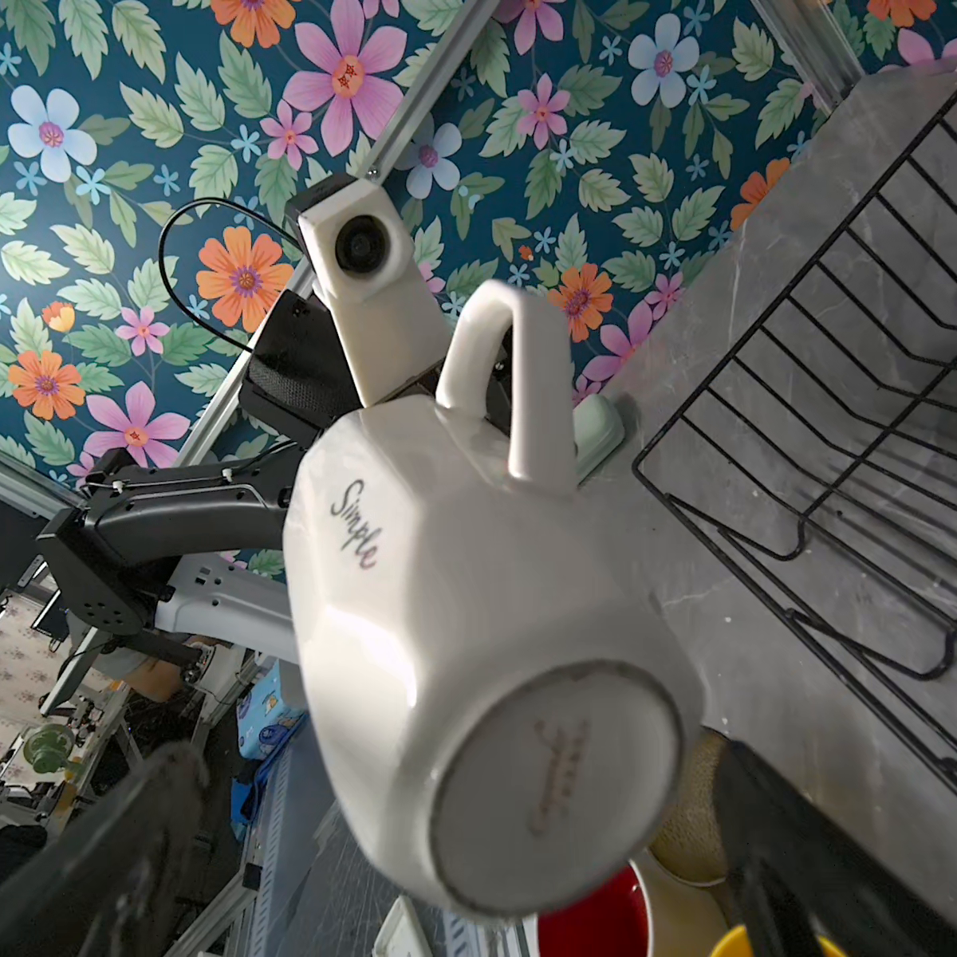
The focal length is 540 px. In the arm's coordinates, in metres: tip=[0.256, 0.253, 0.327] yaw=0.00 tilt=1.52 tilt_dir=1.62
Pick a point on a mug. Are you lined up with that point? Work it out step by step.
Mug: at (506, 692)
Going straight down, the gripper lands at: (442, 768)
Gap right in the image ≈ 0.025 m
Gap up in the image ≈ -0.004 m
Image right, in the arm's axes = (cos(yaw), sin(yaw)) = (cos(0.00), sin(0.00)) = (1.000, 0.000)
Image up, in the arm's axes = (-sin(yaw), cos(yaw)) = (0.000, 1.000)
Move = gap right * image right + gap up * image up = 0.025 * (1.000, 0.000) + (-0.004) * (0.000, 1.000) = (0.025, -0.004) m
New position = tip + move = (0.256, 0.253) + (0.025, -0.004) = (0.281, 0.249) m
Distance to move = sqrt(0.025^2 + (-0.004)^2) = 0.025 m
Lined up (within 0.02 m)? 0.025 >= 0.02, so no
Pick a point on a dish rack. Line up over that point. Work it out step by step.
Dish rack: at (931, 423)
Going straight down, the gripper lands at: (442, 768)
Gap right in the image ≈ 0.167 m
Gap up in the image ≈ 0.267 m
Image right, in the arm's axes = (cos(yaw), sin(yaw)) = (cos(0.00), sin(0.00)) = (1.000, 0.000)
Image up, in the arm's axes = (-sin(yaw), cos(yaw)) = (0.000, 1.000)
Move = gap right * image right + gap up * image up = 0.167 * (1.000, 0.000) + 0.267 * (0.000, 1.000) = (0.167, 0.267) m
New position = tip + move = (0.256, 0.253) + (0.167, 0.267) = (0.423, 0.520) m
Distance to move = sqrt(0.167^2 + 0.267^2) = 0.315 m
Lined up before the move (within 0.02 m)? 0.315 >= 0.02, so no
